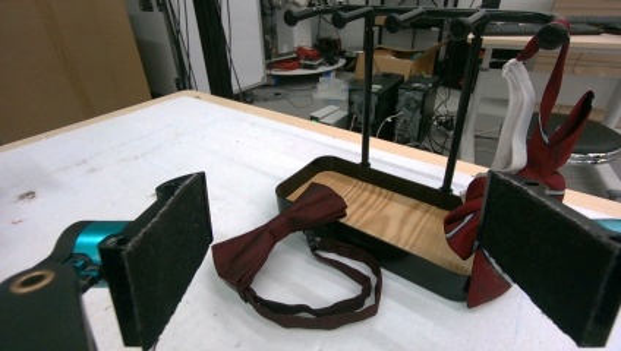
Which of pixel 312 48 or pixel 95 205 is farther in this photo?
pixel 312 48

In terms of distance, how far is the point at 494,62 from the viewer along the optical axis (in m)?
1.73

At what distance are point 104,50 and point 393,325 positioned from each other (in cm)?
202.6

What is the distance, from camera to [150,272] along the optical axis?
67 mm

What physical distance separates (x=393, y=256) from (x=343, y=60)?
3.20 m

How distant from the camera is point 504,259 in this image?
0.08m

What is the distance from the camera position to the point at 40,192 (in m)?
0.39

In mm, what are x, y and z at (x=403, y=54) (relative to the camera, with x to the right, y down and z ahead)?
(767, -993, 2602)

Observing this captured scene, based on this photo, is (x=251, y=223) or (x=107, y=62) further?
(x=107, y=62)

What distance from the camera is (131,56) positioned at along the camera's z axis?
180.4cm

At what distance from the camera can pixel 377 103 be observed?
5.244ft

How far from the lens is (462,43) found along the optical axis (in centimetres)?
229.5

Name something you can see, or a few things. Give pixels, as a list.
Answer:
- bow tie (274, 237)

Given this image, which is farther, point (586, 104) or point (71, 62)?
point (71, 62)

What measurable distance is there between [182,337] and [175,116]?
45.8cm

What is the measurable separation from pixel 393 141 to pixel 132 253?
1.87 meters

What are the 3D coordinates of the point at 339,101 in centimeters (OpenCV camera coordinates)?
(23.4, -60.0, 257.8)

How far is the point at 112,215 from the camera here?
0.34 metres
